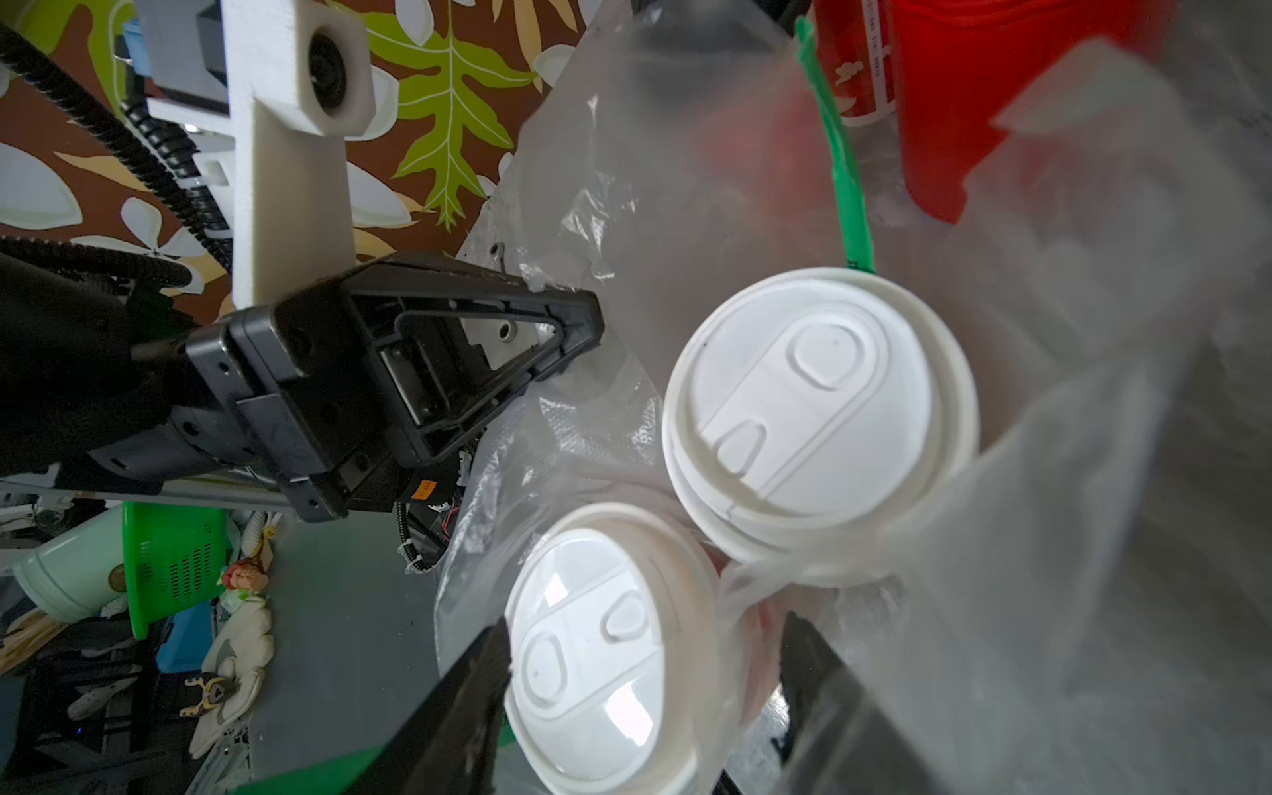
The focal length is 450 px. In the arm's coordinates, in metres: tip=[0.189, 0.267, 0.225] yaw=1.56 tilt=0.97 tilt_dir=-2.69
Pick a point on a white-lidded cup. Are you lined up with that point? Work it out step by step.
White-lidded cup: at (823, 415)
Spot straight below the gripper: (721, 633)
Offset right in the picture ≈ 0.038 m
Offset up in the picture ≈ 0.051 m
Picture right, in the arm's axes = (cos(yaw), sin(yaw)) = (cos(1.56), sin(1.56)) = (0.011, 1.000)
Picture up, in the arm's axes = (-sin(yaw), cos(yaw)) = (-1.000, 0.011)
Move = offset right * picture right + offset up * picture up = 0.038 * (0.011, 1.000) + 0.051 * (-1.000, 0.011) = (-0.051, 0.039) m
Goal = tip + move = (0.189, 0.267) + (-0.051, 0.039) = (0.138, 0.306) m
Distance to move = sqrt((-0.051)^2 + 0.039^2) = 0.064 m
Lined up (within 0.02 m)? 0.064 >= 0.02, so no
